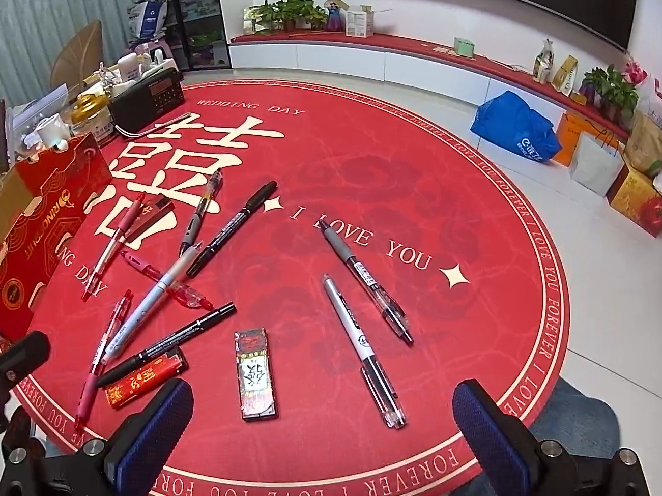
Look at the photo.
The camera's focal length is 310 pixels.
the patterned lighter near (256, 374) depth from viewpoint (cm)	21
